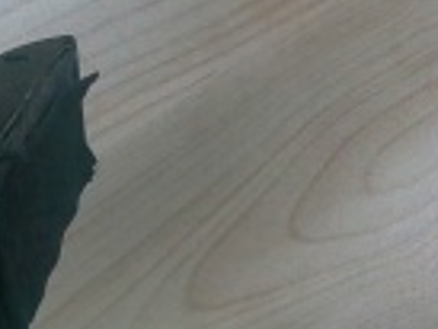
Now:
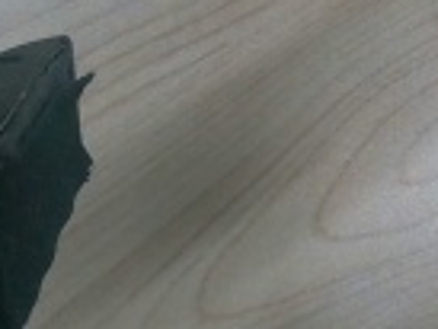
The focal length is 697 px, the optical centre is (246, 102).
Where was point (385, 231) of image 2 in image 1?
[352, 233]
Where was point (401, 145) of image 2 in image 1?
[365, 159]
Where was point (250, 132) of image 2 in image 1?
[235, 147]
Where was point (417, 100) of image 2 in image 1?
[379, 120]
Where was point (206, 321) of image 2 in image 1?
[195, 310]
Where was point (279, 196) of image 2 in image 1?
[259, 202]
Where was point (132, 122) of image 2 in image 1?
[133, 138]
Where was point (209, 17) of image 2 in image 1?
[200, 49]
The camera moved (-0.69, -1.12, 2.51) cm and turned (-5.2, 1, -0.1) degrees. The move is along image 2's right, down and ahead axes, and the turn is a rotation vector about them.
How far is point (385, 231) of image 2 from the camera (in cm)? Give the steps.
Match in image 1: (352, 233)
Lens distortion: small
Without the rotation = (352, 233) rotated by (5.2, -1, 0.1) degrees = (338, 168)
Shift in y = 168 - 231 = -63 px
Pixels from centre = 168 - 102 = 66 px
Depth = (focal length × move down - pixels from centre × move ahead) / shift = (697 × (-1.12) - 66 × 2.51) / (-63) = (-780.64 - 165.66) / (-63) = -946.3 / (-63) = 15.0 cm
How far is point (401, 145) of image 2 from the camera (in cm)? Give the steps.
Match in image 1: (365, 159)
Lens distortion: small
Without the rotation = (365, 159) rotated by (5.2, -1, 0.1) degrees = (352, 96)
Shift in x = 352 - 401 = -49 px
Pixels from centre = 352 - 246 = 106 px
Depth = (focal length × move right - pixels from centre × move ahead) / shift = (697 × (-0.69) - 106 × 2.51) / (-49) = (-480.93 - 266.06) / (-49) = -746.99 / (-49) = 15.2 cm
